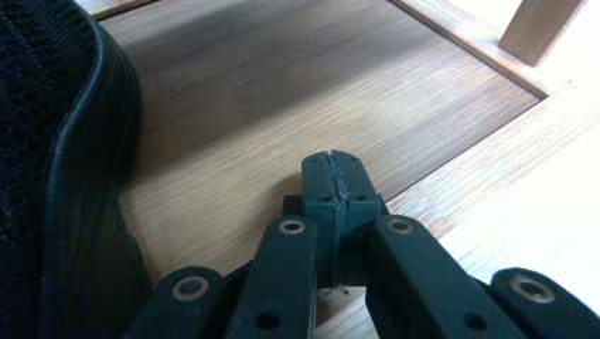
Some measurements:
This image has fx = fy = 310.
how far away is the black shoe seen at x=64, y=175 from the surface at x=302, y=99
3.8 inches
Is it more than 6.7 inches from the camera to the black shoe seen at x=64, y=175? Yes or no?
no
Guess how far the surface at x=160, y=100 is from the lens.
5.9 inches
Next, the distance between the surface at x=160, y=100 and the surface at x=74, y=216.
3.2 inches
I'm trying to figure out if the surface at x=74, y=216 or the surface at x=578, y=165 is closer to the camera. Which?
the surface at x=74, y=216
Is the gap between the camera and the surface at x=302, y=99 smaller than 11 inches? Yes or no?
yes
Tell me which of the surface at x=568, y=23 and the surface at x=150, y=61 sits nearer to the lens.
the surface at x=568, y=23
What depth does the camera see the surface at x=195, y=120 at?
5.6 inches
